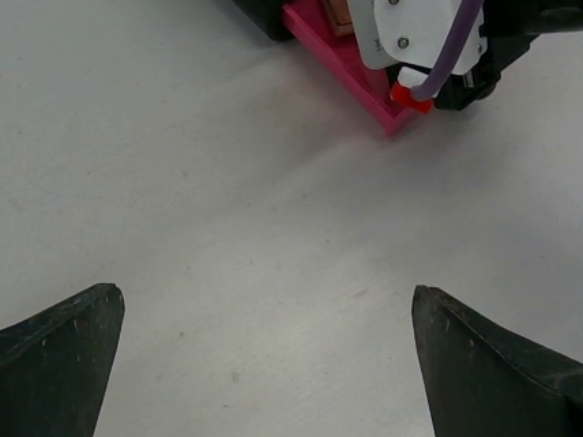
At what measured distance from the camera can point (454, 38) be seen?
0.25 m

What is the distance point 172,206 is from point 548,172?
291mm

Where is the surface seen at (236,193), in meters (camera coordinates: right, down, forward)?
(-0.040, -0.018, 0.392)

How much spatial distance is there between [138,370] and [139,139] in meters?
0.17

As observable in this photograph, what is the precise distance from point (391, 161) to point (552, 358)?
1.083ft

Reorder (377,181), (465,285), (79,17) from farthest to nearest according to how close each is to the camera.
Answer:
(79,17) → (377,181) → (465,285)

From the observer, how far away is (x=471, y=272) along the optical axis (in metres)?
0.39

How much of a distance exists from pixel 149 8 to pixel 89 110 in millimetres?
107

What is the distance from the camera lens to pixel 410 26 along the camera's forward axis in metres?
0.25

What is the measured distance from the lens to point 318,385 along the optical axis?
346mm

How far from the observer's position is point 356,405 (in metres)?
0.34

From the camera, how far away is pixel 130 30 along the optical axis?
438 mm

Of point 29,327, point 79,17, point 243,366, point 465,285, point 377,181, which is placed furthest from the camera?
point 79,17

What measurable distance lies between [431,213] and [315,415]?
0.555 feet

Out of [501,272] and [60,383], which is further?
[501,272]

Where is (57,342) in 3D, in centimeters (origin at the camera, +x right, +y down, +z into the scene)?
(-4.8, 2.6, 10.9)

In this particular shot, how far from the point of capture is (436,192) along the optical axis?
40.6 centimetres

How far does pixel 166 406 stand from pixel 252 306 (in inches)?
3.31

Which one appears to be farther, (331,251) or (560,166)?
(560,166)

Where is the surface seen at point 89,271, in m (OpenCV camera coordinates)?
(-0.138, 0.036, 0.361)

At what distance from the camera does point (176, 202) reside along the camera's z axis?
0.39 m

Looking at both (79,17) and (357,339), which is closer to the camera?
(357,339)

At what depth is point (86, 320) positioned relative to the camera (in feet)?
0.41
